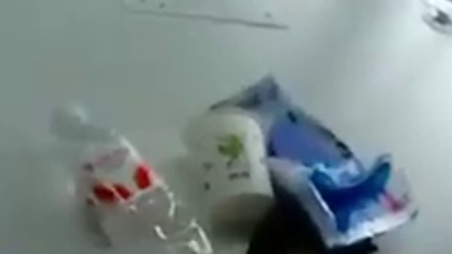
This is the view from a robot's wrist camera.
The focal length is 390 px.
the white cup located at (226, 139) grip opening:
54 mm
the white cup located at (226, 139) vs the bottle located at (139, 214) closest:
the bottle
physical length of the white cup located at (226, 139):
103 mm
